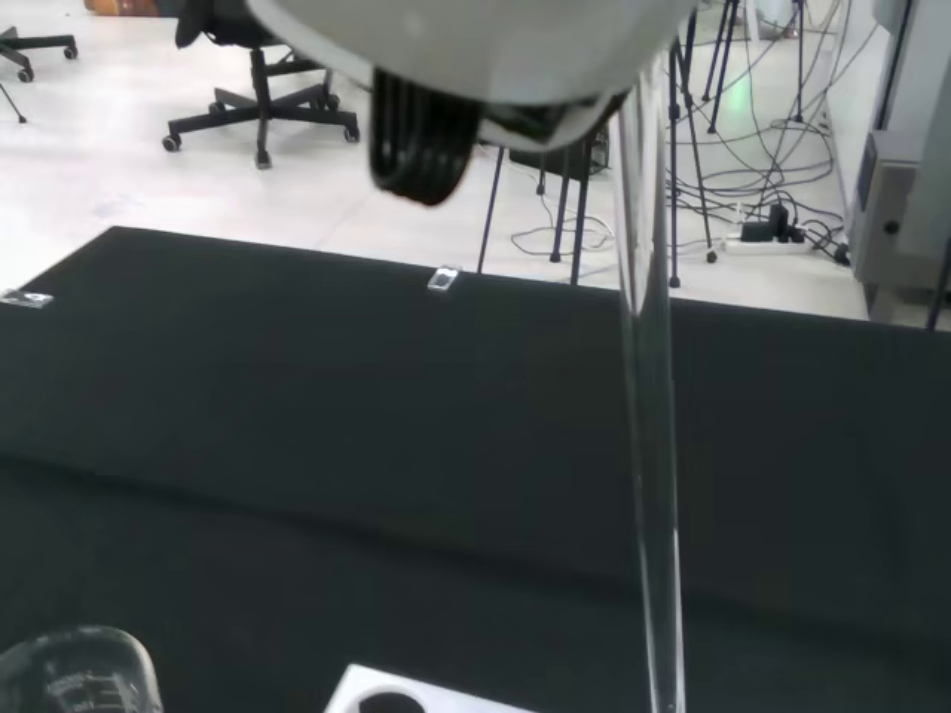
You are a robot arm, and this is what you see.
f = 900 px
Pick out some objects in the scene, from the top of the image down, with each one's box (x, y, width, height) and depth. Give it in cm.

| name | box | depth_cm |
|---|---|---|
| black office chair | [0, 27, 79, 56] | 386.1 |
| white power strip | [719, 238, 94, 17] | 257.6 |
| glass beaker | [0, 627, 162, 86] | 35.0 |

